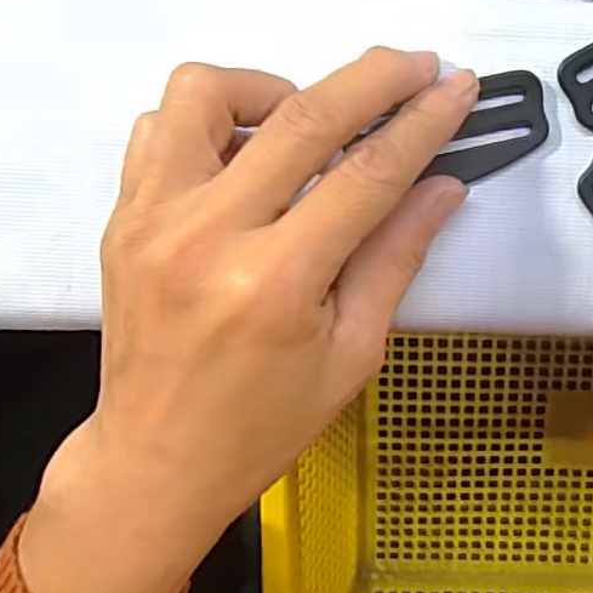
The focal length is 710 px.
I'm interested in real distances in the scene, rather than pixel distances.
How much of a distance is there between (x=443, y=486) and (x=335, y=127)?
0.283 meters

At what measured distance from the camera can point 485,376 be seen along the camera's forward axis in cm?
37.2

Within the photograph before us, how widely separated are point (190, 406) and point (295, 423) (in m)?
0.027

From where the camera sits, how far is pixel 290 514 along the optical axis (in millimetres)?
302

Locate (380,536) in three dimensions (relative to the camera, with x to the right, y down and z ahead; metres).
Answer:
(0.051, 0.133, 0.417)

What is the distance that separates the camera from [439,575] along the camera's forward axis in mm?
420

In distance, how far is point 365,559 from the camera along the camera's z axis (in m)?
0.420

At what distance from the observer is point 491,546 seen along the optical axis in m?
0.410

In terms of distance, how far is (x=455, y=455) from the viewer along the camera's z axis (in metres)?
0.393

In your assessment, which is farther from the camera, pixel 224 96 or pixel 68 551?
pixel 68 551

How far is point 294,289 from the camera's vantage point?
0.163 meters

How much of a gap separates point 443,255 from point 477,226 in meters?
0.013

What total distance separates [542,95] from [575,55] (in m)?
0.014

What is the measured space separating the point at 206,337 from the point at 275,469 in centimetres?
4.8

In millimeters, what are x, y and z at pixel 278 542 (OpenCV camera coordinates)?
(-4, 97, 306)

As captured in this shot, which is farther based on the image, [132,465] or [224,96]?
[132,465]

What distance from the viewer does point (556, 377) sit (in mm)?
366

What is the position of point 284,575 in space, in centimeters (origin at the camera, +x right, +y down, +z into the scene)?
(-0.1, 11.1, 31.0)

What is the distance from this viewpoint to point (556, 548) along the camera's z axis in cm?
40.3

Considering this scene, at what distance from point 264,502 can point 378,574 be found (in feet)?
0.528
